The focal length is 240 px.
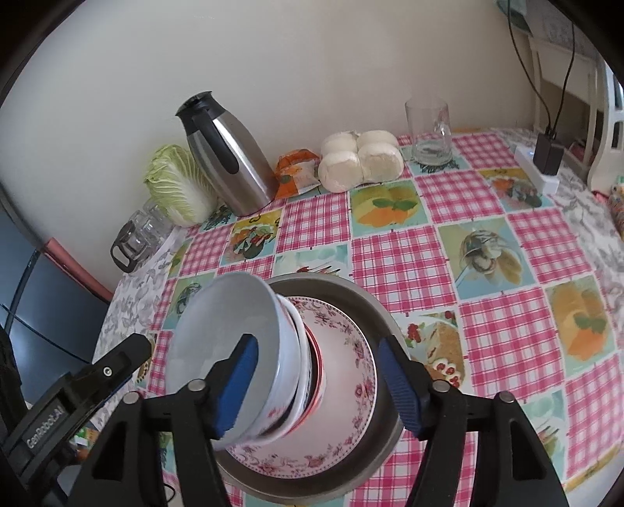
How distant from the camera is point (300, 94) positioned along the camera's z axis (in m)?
0.43

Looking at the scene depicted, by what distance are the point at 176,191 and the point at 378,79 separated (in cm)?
50.8

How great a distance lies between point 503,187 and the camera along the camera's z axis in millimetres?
285

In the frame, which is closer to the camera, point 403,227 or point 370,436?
point 370,436

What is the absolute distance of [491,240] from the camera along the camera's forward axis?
25.5 centimetres

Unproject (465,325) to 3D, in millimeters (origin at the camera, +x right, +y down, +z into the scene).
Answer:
(161, 54, 218)

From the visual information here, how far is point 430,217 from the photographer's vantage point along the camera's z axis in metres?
0.31

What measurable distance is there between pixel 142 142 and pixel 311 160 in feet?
1.69

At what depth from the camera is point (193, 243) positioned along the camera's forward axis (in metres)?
0.50

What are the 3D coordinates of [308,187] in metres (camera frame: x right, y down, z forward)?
(-0.015, -0.162, 0.423)

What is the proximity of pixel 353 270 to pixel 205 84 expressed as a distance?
1.784 ft

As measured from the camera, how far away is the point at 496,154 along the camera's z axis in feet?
1.09

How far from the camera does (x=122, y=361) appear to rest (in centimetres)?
9.3

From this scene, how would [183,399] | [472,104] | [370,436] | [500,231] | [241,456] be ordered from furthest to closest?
[472,104] → [500,231] → [241,456] → [370,436] → [183,399]

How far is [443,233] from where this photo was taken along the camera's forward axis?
0.29 meters

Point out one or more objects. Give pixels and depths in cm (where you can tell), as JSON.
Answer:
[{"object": "glass mug", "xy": [429, 133]}, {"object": "power strip", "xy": [536, 174]}, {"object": "plate", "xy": [351, 351], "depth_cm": 21.0}]

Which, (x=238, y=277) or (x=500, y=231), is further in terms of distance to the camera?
(x=500, y=231)

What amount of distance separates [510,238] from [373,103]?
1.357 feet
